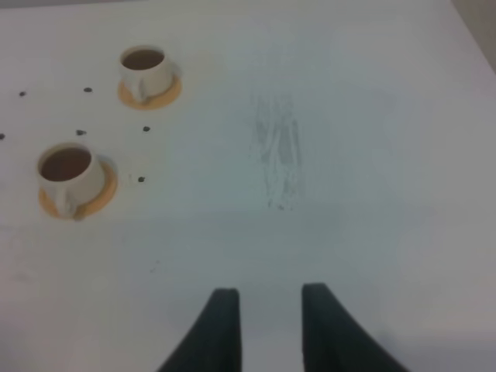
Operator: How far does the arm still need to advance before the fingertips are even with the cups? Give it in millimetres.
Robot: 264
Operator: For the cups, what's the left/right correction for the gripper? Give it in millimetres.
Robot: left: 148
